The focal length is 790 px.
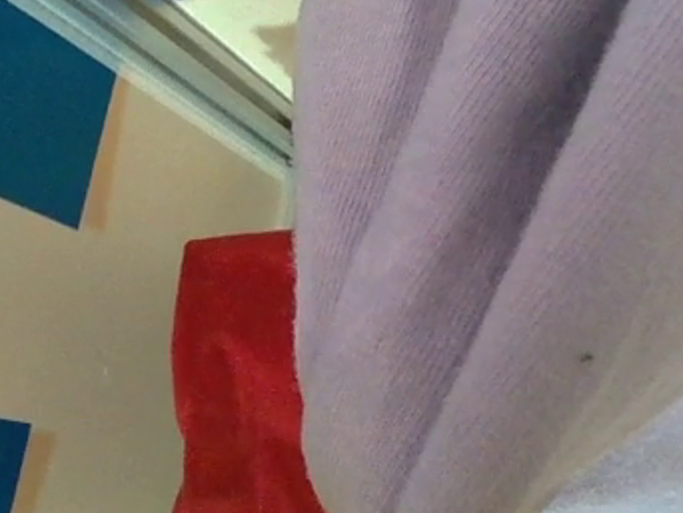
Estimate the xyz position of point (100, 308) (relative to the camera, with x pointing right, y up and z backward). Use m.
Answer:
(-0.136, -0.030, -0.452)

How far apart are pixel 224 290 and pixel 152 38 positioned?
0.556 feet

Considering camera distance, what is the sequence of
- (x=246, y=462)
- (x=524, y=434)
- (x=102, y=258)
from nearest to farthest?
(x=524, y=434), (x=246, y=462), (x=102, y=258)

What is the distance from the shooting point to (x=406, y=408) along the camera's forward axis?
0.206 feet

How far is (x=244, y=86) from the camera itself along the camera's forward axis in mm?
526

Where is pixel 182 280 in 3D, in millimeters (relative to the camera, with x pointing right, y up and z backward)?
(-82, -13, -411)

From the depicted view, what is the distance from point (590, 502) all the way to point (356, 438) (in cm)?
12.9

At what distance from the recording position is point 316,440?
7.0 cm

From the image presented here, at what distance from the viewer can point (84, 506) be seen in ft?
1.426

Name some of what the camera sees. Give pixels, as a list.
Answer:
- lavender tee (600,200)

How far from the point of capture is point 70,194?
440 millimetres

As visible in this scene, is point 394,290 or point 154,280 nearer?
point 394,290

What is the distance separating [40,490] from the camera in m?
0.413

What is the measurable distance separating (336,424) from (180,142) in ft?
1.528

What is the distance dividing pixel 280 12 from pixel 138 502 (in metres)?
0.297

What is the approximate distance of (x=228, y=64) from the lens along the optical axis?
50.9 cm

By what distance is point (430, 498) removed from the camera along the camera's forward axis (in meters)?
0.061

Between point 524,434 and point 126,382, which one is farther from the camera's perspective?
point 126,382
